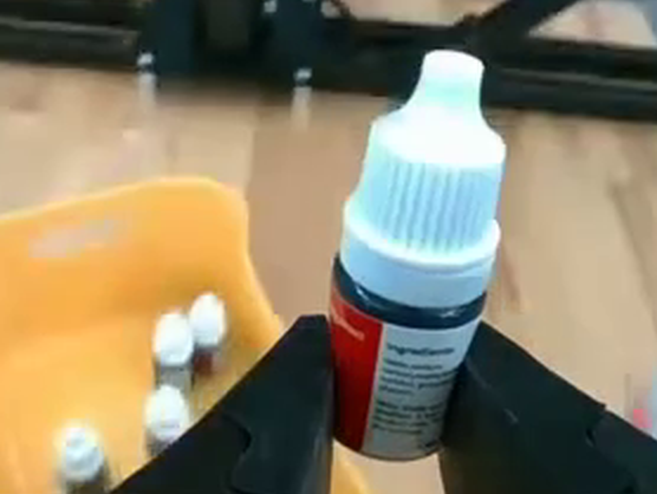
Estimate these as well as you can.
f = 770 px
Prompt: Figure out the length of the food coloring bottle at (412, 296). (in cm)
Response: 4.8 cm

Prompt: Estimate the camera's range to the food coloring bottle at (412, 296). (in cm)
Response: 8.2 cm

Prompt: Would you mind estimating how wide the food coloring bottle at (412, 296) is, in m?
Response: 0.017 m

